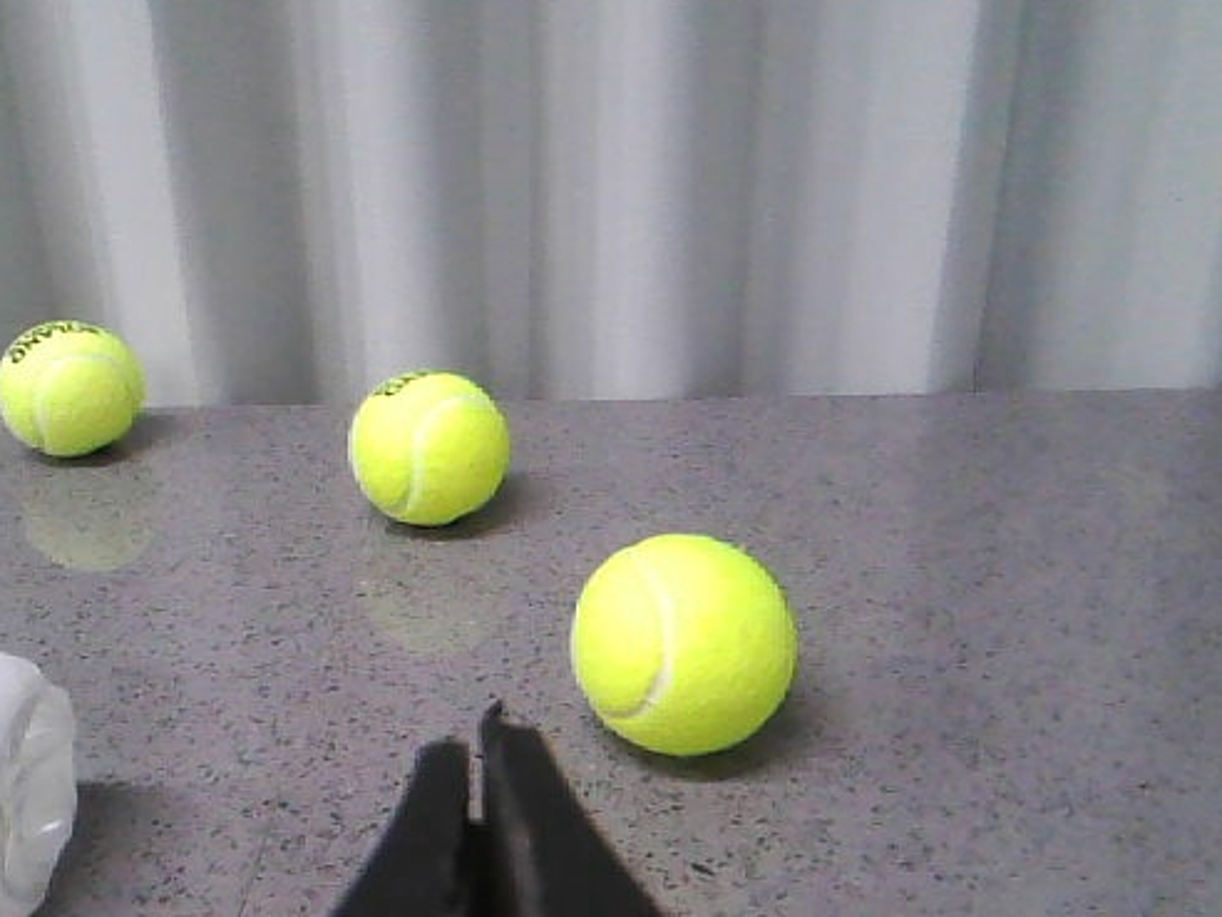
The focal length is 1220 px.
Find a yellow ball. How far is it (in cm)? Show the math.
Position in the image: (428, 433)
Endpoints: (358, 481), (498, 411)
Size in pixels = sqrt((498 - 358)^2 + (481 - 411)^2) = 157 px
Real size ≈ 6.7 cm
Depth = focal length * real size / size in pixels = 1220 * 6.7 / 157 = 52.1 cm
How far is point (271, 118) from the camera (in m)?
0.65
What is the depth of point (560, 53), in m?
0.62
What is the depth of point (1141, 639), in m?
0.43
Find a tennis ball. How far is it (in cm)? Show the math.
Position in the image: (681, 642)
Endpoints: (572, 644), (796, 644)
Size in pixels = 796 - 572 = 224 px
Real size ≈ 6.7 cm
Depth = focal length * real size / size in pixels = 1220 * 6.7 / 224 = 36.5 cm
